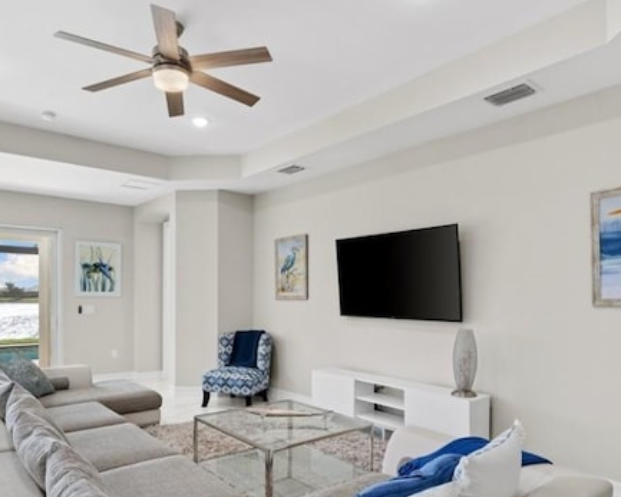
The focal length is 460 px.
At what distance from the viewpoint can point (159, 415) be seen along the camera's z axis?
4233 mm

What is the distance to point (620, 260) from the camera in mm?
3095

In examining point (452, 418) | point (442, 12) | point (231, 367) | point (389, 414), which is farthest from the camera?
point (231, 367)

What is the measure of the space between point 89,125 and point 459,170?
3500 millimetres

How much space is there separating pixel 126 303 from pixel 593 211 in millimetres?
6064

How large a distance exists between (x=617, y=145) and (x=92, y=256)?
625 cm

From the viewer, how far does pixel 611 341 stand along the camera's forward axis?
3097 millimetres

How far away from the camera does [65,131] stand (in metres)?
4.68

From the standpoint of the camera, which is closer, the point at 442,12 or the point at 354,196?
the point at 442,12

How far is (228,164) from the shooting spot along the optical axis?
5578 millimetres

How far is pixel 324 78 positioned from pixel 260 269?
308cm

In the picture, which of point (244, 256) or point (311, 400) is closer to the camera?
point (311, 400)

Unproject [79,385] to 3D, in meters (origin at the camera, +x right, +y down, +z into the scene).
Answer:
(-2.20, 1.31, 4.22)

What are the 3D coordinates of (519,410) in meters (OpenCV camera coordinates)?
(1.60, 1.25, 3.51)

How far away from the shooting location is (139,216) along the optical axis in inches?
272

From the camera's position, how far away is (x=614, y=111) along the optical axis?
10.6 ft

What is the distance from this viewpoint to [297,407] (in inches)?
150

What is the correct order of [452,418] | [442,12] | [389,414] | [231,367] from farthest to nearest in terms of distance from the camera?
[231,367] → [389,414] → [452,418] → [442,12]

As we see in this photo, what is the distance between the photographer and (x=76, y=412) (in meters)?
3.27

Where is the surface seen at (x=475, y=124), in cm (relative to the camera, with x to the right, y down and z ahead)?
(133, -99, 390)

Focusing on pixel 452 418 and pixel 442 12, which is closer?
pixel 442 12

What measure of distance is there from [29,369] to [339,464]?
2.74 meters

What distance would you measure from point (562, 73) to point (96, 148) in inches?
171
